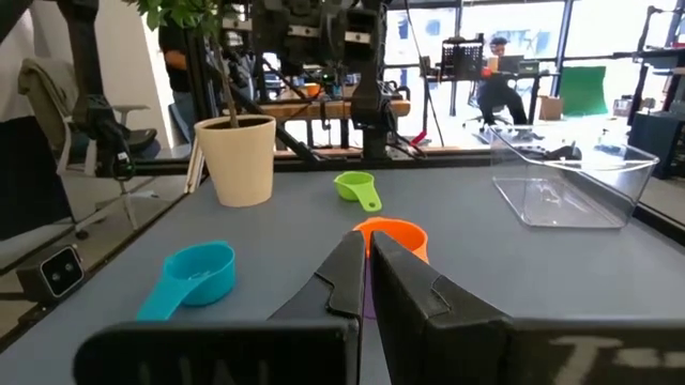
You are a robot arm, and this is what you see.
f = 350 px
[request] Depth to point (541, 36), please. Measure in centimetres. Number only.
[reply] 352.1
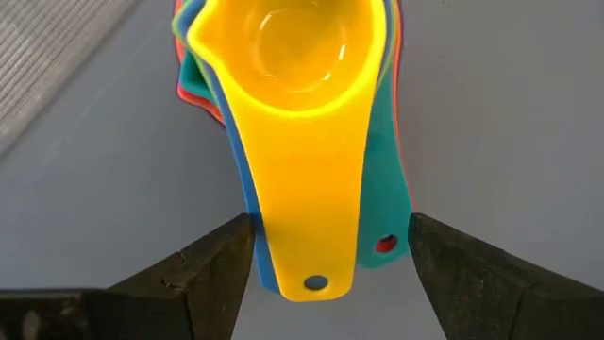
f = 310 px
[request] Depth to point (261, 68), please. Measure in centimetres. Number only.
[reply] 8.6
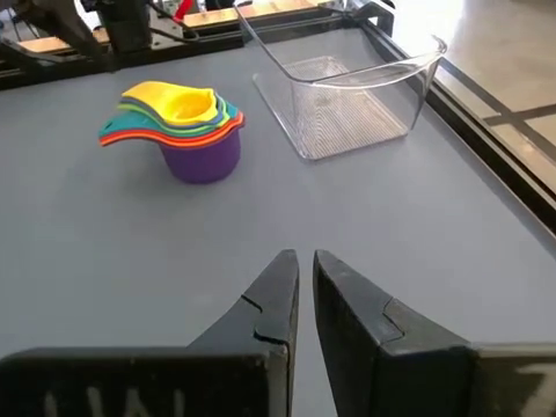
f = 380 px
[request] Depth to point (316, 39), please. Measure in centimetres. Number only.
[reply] 62.0
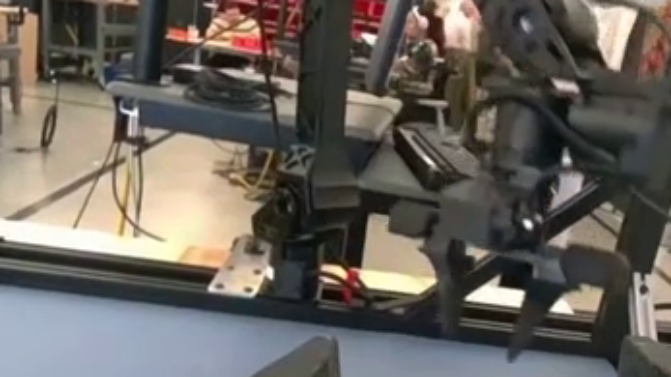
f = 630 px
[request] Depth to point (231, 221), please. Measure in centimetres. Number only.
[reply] 340.3
